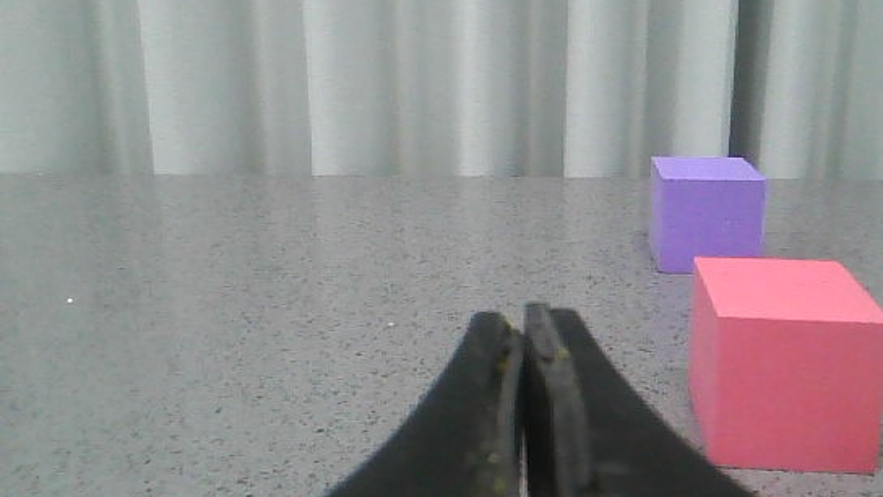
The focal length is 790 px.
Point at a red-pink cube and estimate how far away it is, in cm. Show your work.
Location: (788, 335)
Edges: (785, 467), (794, 260)
Size in pixels = sqrt((794 - 785)^2 + (467 - 260)^2) = 207 px
True size ≈ 8.1 cm
Distance = focal length * true size / size in pixels = 790 * 8.1 / 207 = 30.9 cm
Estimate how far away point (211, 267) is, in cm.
50.1
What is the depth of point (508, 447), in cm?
8.6
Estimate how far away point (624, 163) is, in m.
0.74
